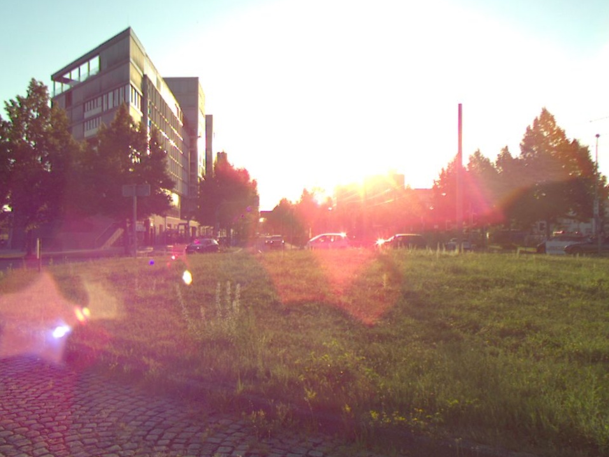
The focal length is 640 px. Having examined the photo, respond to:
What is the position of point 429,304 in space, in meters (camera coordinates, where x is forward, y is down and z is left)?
(9.99, 1.11, -1.85)

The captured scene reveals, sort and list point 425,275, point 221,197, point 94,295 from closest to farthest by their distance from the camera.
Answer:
point 94,295 < point 425,275 < point 221,197

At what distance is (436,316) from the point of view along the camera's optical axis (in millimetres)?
8863

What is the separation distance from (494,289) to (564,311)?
2.70 m

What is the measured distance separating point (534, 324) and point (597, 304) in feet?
8.72

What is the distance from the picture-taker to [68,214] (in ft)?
150

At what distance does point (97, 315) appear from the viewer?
28.6ft

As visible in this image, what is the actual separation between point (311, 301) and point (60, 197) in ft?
131

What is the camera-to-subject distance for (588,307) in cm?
968

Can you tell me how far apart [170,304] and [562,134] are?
232 ft

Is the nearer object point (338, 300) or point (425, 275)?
point (338, 300)

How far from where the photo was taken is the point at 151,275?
16206 millimetres

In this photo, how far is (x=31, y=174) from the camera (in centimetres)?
4265

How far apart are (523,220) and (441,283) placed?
238ft

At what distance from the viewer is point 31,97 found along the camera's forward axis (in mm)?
46636

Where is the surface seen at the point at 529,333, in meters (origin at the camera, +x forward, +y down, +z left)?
(7.50, 1.12, -2.46)

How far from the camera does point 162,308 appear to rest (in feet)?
32.1

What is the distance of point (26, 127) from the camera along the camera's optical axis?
46.7m

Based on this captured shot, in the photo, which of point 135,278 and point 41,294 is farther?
point 135,278

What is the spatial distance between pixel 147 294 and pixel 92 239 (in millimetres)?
67430

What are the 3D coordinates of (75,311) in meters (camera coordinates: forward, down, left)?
(9.12, 1.20, 3.41)

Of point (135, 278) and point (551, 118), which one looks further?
point (551, 118)

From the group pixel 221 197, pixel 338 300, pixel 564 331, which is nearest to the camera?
pixel 564 331
